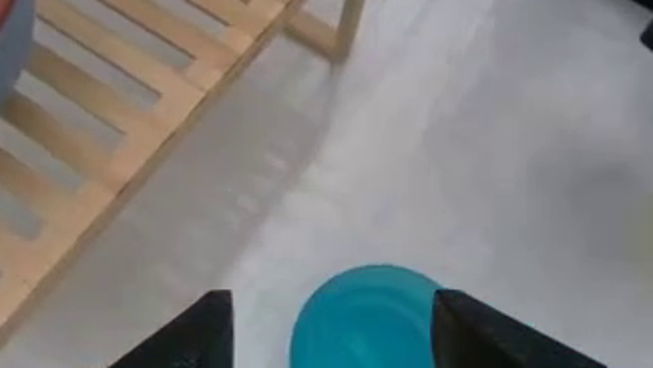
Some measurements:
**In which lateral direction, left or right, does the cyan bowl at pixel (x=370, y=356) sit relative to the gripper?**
Should be right.

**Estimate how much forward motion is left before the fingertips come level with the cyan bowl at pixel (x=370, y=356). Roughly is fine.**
29 cm from the fingertips.

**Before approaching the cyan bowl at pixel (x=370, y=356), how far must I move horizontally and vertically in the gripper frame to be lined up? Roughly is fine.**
It's 6 cm to the right and 20 cm down.

